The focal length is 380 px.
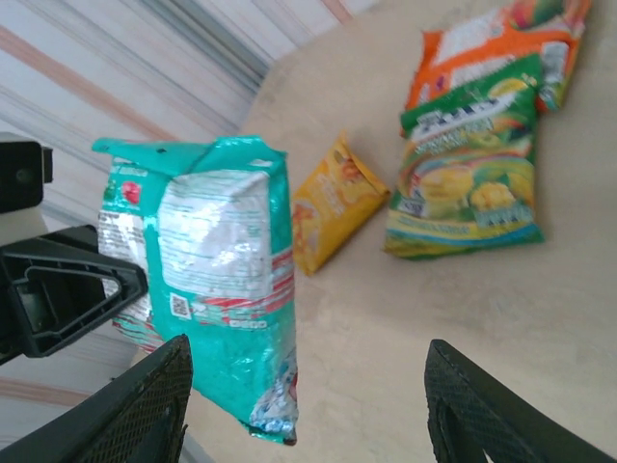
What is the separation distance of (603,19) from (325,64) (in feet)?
1.389

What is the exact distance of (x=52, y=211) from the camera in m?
0.674

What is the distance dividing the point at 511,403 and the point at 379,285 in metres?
0.297

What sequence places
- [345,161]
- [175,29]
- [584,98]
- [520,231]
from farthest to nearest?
[175,29] > [345,161] > [584,98] > [520,231]

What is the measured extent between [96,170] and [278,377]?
2.259 feet

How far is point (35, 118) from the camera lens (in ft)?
2.146

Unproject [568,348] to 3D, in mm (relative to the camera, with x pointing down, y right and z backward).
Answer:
(73, 160, -230)

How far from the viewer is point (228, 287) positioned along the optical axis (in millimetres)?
161

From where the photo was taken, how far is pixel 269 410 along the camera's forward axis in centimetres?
17.6

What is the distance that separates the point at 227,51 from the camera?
2.799ft

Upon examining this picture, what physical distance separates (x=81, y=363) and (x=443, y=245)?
0.709 metres

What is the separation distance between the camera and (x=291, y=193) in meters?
0.551

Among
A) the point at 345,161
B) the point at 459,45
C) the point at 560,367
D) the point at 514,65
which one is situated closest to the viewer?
the point at 560,367

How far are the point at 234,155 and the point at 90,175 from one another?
26.68 inches

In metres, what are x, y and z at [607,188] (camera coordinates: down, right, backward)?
(-0.027, 0.203, -0.253)

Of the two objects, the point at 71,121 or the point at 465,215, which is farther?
the point at 71,121

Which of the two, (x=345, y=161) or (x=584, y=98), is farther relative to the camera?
(x=345, y=161)

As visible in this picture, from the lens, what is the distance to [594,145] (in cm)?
27.2

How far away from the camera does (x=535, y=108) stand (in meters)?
0.300

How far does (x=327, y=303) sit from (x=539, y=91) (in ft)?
0.879

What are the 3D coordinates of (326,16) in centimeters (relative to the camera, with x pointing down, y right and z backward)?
(-39.0, 3.7, -69.4)

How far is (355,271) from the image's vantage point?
0.389 meters

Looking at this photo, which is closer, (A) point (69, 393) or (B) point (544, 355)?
(B) point (544, 355)
